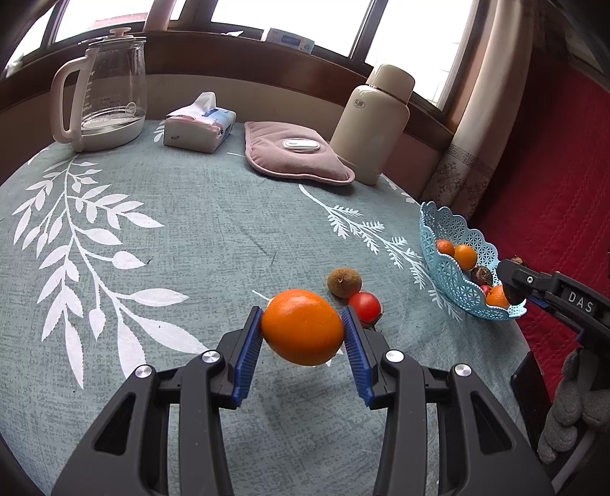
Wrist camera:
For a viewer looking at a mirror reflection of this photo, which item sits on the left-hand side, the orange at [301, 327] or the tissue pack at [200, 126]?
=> The orange
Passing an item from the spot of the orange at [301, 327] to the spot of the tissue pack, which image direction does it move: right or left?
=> Left
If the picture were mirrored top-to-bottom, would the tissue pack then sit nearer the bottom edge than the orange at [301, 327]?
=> Yes
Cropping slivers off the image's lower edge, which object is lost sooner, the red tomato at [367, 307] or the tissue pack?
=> The red tomato
